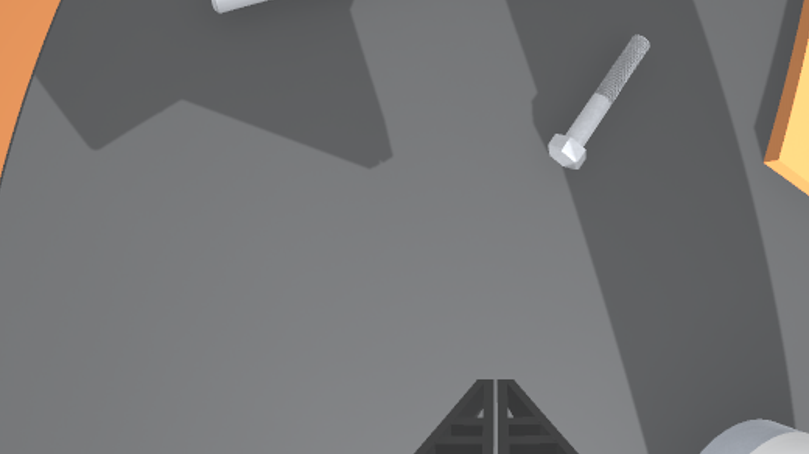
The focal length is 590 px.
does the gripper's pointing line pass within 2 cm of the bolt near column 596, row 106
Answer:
No
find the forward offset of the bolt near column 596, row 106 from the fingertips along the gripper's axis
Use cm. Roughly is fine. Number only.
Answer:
5
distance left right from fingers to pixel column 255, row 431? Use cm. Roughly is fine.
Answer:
left 5
